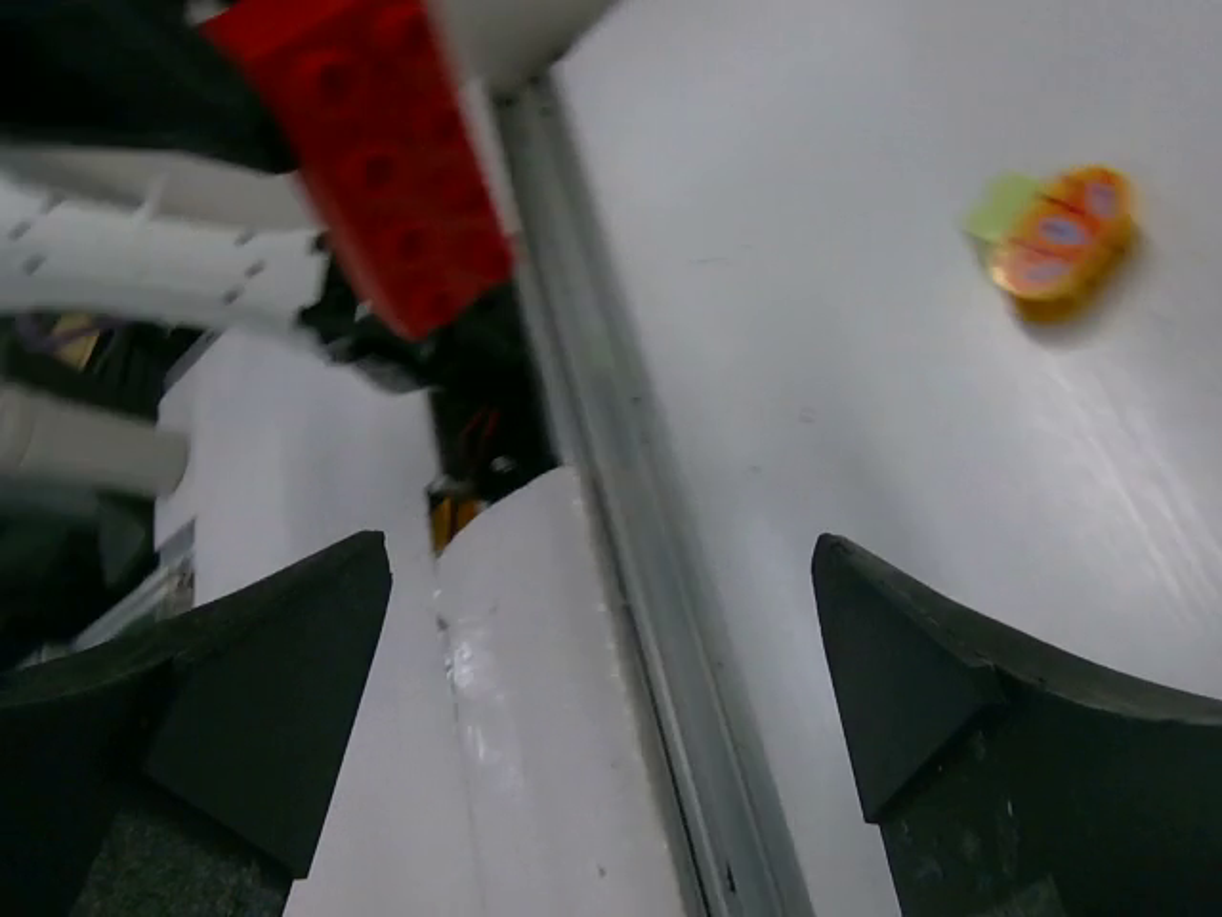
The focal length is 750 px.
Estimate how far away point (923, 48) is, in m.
0.41
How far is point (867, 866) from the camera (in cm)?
33.3
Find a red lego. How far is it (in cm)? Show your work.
Pixel: (350, 75)
Opposite edges: (306, 183), (455, 97)
Apparent span = sqrt((455 - 306)**2 + (183 - 97)**2) = 172 px
Physical span ~ 3.1 cm
Depth = focal length * physical span / apparent span = 750 * 3.1 / 172 = 13.5 cm
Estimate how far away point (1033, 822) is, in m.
0.07
